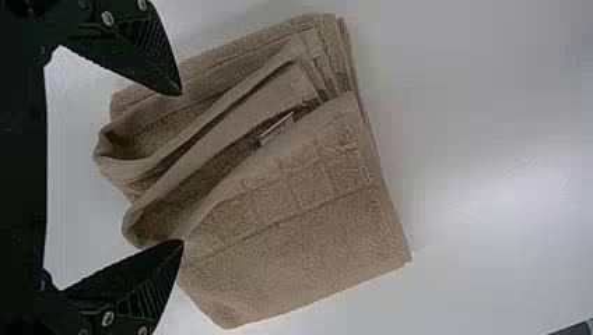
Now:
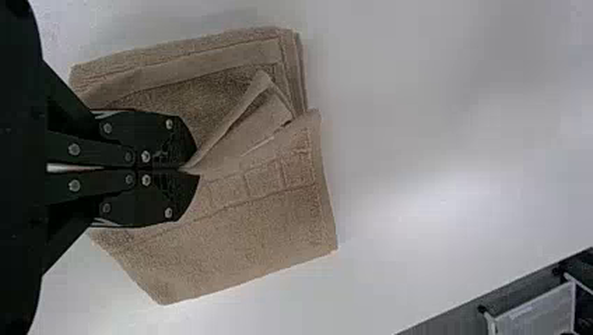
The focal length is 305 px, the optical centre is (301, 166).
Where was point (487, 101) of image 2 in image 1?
out of view
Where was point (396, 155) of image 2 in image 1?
[473, 148]
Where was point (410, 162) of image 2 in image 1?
[492, 155]
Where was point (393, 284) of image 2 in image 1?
[481, 296]
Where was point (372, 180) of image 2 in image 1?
[446, 180]
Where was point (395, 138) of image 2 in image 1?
[470, 129]
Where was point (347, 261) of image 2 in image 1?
[423, 274]
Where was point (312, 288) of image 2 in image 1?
[385, 305]
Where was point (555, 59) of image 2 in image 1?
out of view
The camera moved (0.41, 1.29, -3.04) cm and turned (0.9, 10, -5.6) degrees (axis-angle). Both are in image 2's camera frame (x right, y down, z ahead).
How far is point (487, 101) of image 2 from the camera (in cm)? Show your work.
Same point in image 1: out of view, so can't triangulate
Estimated depth ≈ 32.9 cm
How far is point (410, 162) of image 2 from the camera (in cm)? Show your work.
Same point in image 1: (492, 155)
Lens distortion: small
With the camera's turn undone = (492, 155) rotated by (-0.9, -10, 5.6) degrees = (425, 175)
Parallax in x = 425 − 410 = 15 px
Pixels from centre = 425 − 301 = 124 px
Depth = (focal length × move right − pixels from centre × move ahead) ÷ parallax = (305 × 0.41 − 124 × (-3.04)) ÷ 15 = (125.05 − (-376.96)) ÷ 15 = 502.01 ÷ 15 = 33.5 cm
